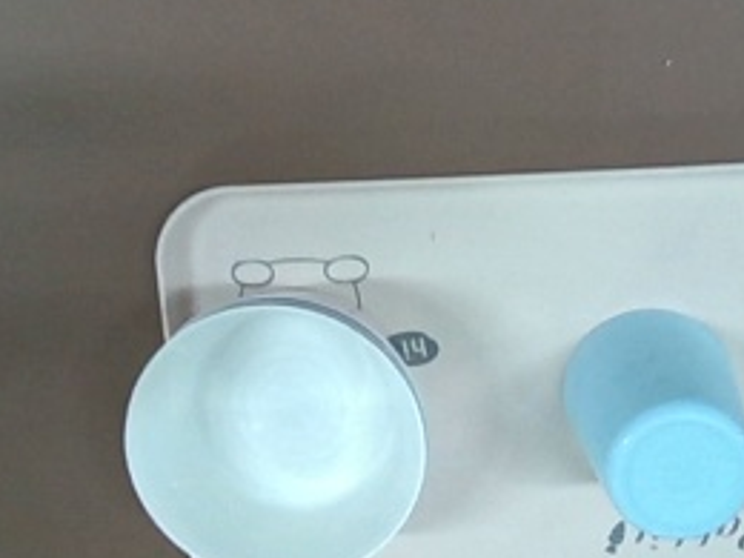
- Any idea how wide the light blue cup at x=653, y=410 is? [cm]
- 6.1 centimetres
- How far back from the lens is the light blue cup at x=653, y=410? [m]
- 0.406 metres
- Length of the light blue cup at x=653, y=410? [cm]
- 9.8 centimetres
